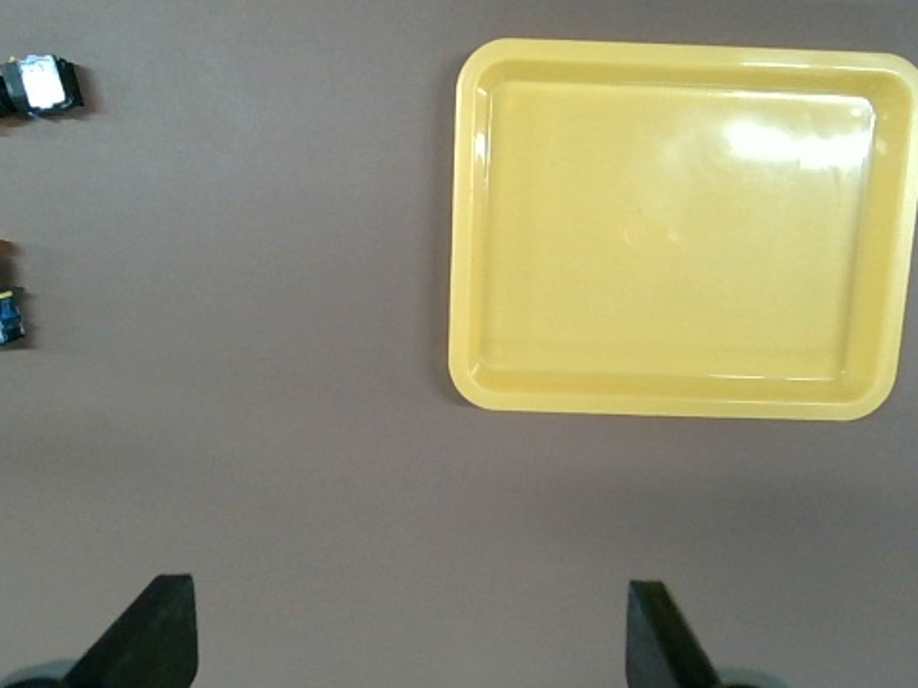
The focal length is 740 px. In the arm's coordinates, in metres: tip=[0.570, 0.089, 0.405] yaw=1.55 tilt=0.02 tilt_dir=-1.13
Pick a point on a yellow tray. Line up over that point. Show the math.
Yellow tray: pixel (683, 219)
Going straight down, the gripper lands at: (453, 346)
Offset right in the image ≈ 0.173 m
Offset up in the image ≈ 0.091 m
Image right, in the arm's axes = (cos(yaw), sin(yaw)) = (cos(1.55), sin(1.55)) = (0.021, 1.000)
Image up, in the arm's axes = (-sin(yaw), cos(yaw)) = (-1.000, 0.021)
Move = offset right × image right + offset up × image up = 0.173 × (0.021, 1.000) + 0.091 × (-1.000, 0.021) = (-0.087, 0.175) m
Goal = tip + move = (0.570, 0.089) + (-0.087, 0.175) = (0.483, 0.264) m
Distance to move = √((-0.087)² + 0.175²) = 0.195 m
Lined up before the move (within 0.02 m)? 0.195 ≥ 0.02, so no
